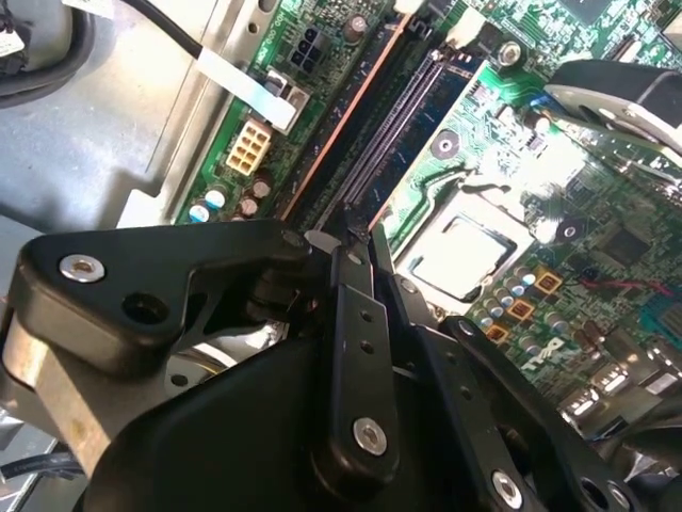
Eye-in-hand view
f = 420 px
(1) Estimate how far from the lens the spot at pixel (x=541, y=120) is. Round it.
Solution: 6 in
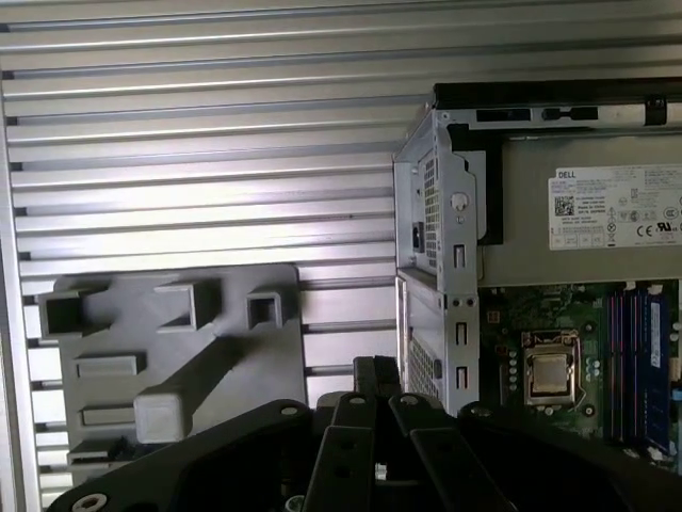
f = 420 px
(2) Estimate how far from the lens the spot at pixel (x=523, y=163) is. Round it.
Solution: 9 in
